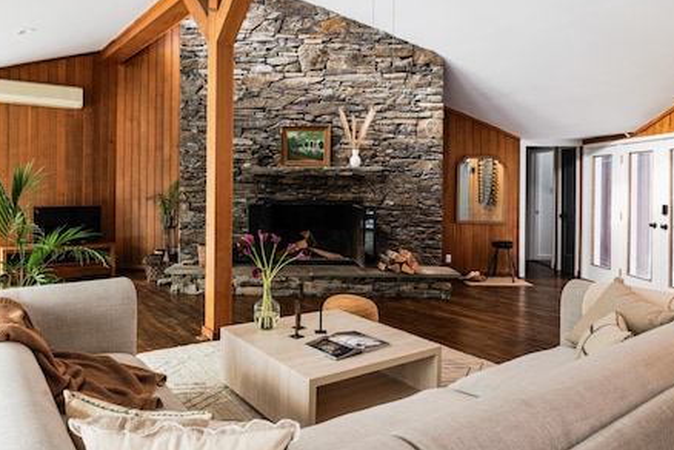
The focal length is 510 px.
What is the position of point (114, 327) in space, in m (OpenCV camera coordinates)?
(-1.10, 0.51, 2.46)

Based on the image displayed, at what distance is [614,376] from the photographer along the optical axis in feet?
4.97

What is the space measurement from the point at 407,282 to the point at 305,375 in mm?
3597

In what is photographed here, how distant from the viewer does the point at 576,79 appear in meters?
5.44

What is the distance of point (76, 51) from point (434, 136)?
15.5 ft

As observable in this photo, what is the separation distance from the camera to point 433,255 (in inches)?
249

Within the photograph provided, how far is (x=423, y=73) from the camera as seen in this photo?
20.1 ft

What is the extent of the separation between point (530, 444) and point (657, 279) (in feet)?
19.4

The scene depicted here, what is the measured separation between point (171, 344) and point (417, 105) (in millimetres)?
3947

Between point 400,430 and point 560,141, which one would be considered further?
point 560,141

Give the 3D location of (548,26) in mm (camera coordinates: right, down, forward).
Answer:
(1850, -1758, 4656)

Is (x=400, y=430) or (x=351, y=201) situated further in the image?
(x=351, y=201)

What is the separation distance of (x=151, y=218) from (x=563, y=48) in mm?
5398

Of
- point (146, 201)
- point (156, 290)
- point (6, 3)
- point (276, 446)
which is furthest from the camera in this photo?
point (146, 201)

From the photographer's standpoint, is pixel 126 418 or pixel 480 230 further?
pixel 480 230

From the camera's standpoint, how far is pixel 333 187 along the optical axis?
613 cm

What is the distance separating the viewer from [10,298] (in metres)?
2.17

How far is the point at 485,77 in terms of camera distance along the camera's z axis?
19.9 feet

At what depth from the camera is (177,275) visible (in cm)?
559

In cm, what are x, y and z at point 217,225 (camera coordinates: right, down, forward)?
(-95, 0, 399)

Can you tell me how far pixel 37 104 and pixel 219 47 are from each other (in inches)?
144

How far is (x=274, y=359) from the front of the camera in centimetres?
256

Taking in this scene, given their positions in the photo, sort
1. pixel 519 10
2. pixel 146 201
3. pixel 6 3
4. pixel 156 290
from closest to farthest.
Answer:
pixel 6 3 → pixel 519 10 → pixel 156 290 → pixel 146 201
